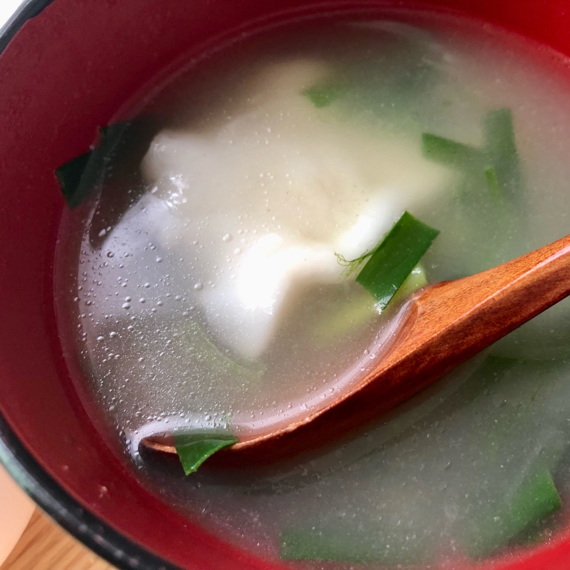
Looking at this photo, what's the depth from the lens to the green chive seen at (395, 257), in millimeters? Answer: 124 millimeters or so.
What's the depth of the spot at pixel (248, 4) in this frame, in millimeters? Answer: Roughly 140 millimeters.
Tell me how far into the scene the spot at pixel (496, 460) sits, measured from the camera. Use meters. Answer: Its depth is about 0.118 meters.
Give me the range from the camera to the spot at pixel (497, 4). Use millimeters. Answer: Looks like 141 millimeters.
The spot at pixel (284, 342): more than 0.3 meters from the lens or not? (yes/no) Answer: No
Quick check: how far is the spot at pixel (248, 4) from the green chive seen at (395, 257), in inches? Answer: Looks like 2.1 inches.
